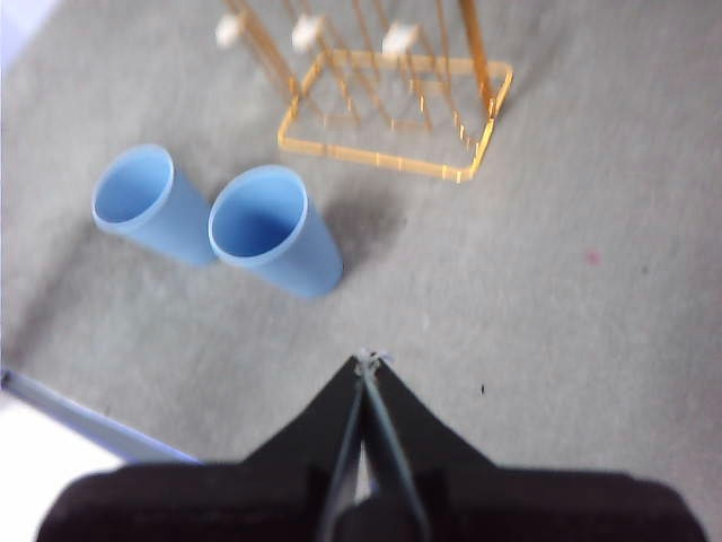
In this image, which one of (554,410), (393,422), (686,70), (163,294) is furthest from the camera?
(163,294)

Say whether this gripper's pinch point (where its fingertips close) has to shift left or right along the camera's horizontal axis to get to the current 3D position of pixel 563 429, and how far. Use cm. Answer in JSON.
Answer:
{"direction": "right", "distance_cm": 13.4}

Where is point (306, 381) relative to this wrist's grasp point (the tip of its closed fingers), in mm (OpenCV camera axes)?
(-54, 69, 298)

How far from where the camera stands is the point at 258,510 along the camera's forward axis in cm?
5.3

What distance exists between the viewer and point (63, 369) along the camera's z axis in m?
0.521

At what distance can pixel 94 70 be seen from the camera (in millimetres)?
731

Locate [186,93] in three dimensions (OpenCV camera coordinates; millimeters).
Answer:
(-230, -222, 642)

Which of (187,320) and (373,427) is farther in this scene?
(187,320)

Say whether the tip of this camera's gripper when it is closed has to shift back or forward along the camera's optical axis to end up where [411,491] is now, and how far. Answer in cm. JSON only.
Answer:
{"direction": "back", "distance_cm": 5.9}

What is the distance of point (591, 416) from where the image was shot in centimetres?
35.2

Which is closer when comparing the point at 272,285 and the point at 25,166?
the point at 272,285

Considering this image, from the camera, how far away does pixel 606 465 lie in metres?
0.338

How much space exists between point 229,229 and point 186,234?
0.082m

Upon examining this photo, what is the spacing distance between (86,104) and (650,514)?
81.2 centimetres

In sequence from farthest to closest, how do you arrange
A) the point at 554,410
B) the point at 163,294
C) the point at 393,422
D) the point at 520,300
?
the point at 163,294 → the point at 520,300 → the point at 554,410 → the point at 393,422

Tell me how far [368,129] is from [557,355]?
290 millimetres

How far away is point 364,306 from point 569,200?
0.192 metres

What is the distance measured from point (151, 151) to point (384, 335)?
0.266 meters

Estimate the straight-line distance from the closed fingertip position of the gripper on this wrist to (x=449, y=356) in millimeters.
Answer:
278

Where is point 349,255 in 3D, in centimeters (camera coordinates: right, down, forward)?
(-1.9, -1.3, 46.8)

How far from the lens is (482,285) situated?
0.415 metres

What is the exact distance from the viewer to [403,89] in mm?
528

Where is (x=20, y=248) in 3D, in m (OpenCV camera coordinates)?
(-0.425, -0.025, 0.621)

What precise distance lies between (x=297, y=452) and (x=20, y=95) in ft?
2.981

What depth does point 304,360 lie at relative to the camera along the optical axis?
1.446 ft

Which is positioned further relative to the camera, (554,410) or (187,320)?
(187,320)

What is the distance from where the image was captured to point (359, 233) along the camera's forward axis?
475 millimetres
